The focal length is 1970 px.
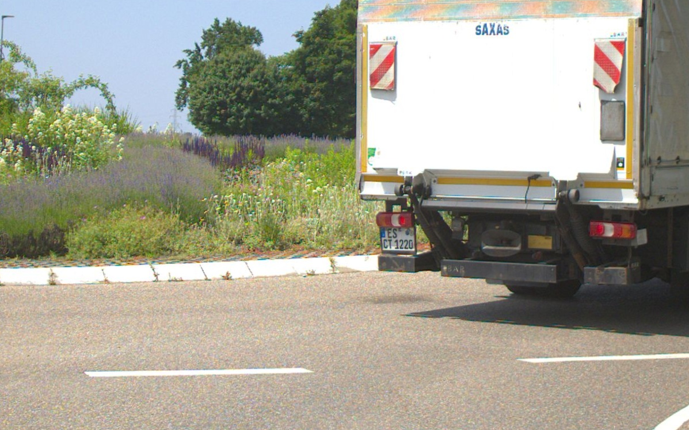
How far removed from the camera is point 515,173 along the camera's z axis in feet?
50.3

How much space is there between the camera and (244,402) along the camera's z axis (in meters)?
11.4

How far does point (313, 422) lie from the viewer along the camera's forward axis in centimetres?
1076

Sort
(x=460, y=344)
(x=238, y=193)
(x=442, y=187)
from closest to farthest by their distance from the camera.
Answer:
(x=460, y=344), (x=442, y=187), (x=238, y=193)

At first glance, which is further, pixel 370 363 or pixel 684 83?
pixel 684 83

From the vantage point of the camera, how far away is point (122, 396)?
11.6m

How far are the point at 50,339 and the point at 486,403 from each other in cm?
420

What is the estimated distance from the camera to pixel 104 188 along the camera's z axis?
21.4 m

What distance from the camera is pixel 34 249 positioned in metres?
19.9

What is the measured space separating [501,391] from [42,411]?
114 inches

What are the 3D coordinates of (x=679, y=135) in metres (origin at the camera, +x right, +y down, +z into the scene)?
(2.58, -0.61, 15.32)

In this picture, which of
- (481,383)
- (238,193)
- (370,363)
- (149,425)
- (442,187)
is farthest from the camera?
(238,193)

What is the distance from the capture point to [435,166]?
619 inches

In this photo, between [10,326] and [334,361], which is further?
[10,326]

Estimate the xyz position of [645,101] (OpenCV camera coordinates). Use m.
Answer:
(2.23, -0.84, 14.71)

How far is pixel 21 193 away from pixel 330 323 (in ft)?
18.6

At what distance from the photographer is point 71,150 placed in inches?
947

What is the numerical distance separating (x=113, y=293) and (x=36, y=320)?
2143 mm

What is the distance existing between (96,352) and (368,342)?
2234mm

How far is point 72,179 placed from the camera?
20951 mm

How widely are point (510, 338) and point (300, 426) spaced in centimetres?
479

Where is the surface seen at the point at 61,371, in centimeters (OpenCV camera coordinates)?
(-183, 101, 1270)
